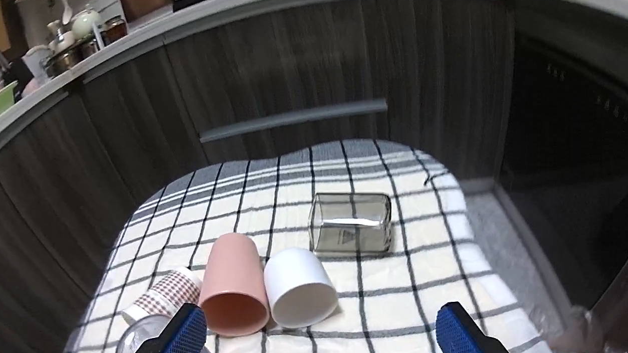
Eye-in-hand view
Does the white cup at column 300, row 292 have a width smaller than 100 mm? (yes/no)
yes
In camera terms, the target is the pink cup at column 234, row 303: what left/right, up/down and forward/back move should the white cup at column 300, row 292 make to get there?
76 mm to the left, 24 mm down, 38 mm forward
